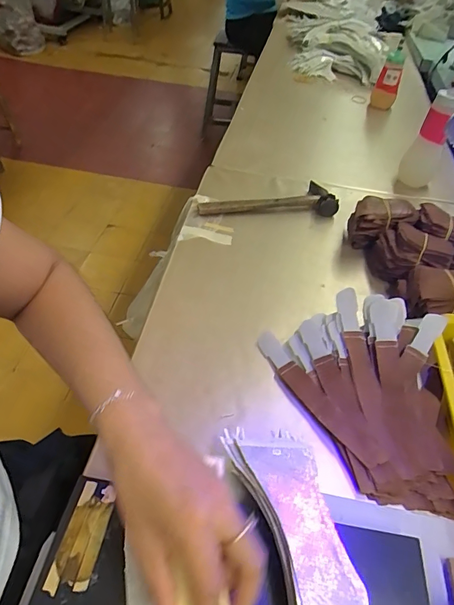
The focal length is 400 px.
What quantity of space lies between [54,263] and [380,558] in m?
0.386

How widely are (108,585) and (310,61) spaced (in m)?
1.389

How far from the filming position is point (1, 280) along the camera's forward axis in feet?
1.078

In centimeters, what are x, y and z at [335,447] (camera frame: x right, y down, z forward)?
(11.3, 15.1, 41.9)

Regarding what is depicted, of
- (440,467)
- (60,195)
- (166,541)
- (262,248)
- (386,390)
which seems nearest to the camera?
(166,541)

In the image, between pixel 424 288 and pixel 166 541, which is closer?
pixel 166 541

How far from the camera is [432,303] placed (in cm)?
50.4

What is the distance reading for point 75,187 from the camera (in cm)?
193.4

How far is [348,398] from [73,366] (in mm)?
287

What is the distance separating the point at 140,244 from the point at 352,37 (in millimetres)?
1069

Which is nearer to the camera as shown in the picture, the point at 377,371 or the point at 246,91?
the point at 377,371

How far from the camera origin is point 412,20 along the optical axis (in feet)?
4.888

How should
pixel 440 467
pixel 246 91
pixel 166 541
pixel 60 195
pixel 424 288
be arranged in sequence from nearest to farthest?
pixel 166 541, pixel 440 467, pixel 424 288, pixel 246 91, pixel 60 195

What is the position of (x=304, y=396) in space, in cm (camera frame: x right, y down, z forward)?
(8.7, 10.6, 45.1)

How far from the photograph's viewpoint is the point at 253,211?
2.333ft

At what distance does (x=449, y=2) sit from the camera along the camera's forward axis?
4.940 ft

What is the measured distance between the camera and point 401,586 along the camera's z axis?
1.080ft

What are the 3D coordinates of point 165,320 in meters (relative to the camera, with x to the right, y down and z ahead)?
(-0.082, 0.024, 0.536)

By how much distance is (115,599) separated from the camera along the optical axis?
303 millimetres

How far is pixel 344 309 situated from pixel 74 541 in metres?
0.362

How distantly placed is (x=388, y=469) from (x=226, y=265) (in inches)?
13.86

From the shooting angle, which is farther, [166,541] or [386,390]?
[386,390]

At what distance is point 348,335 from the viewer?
18.78 inches
